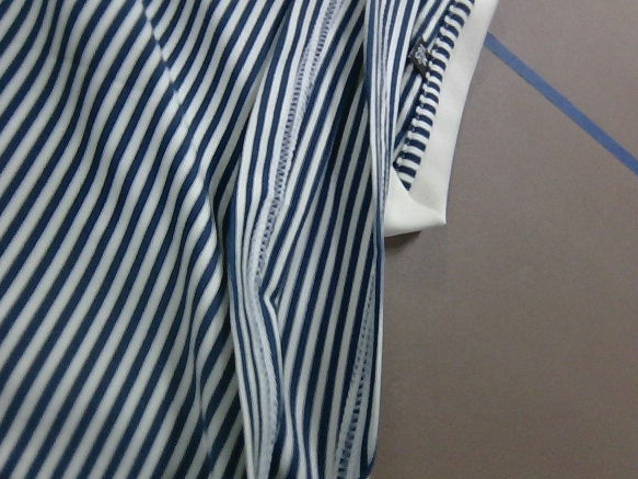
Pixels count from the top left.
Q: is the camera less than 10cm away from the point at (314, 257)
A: no
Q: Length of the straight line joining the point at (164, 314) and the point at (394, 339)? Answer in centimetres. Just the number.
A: 9.7
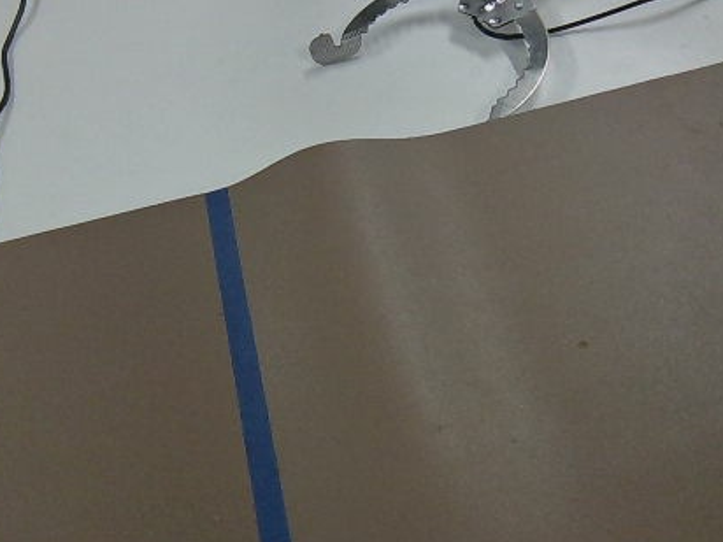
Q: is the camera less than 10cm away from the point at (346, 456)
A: no
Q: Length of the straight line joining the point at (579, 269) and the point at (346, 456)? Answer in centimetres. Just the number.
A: 11.4
